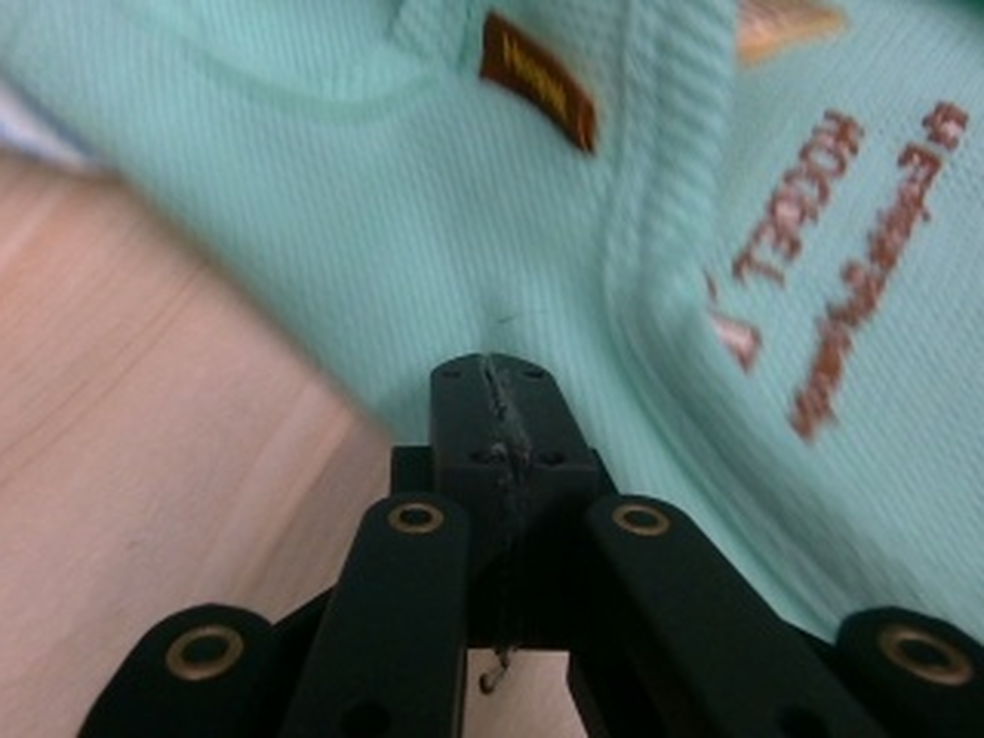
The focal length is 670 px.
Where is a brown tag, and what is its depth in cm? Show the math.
Location: (521, 66)
Endpoints: (485, 41), (594, 121)
Size in the image = sqrt((594 - 485)^2 + (121 - 41)^2) = 135 px
Actual size ≈ 2.4 cm
Distance = focal length * actual size / size in the image = 670 * 2.4 / 135 = 11.9 cm
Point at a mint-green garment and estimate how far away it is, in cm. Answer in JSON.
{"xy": [428, 238], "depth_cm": 10.6}
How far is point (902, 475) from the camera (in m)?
0.096
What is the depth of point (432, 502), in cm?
7.3
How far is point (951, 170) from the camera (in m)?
0.132
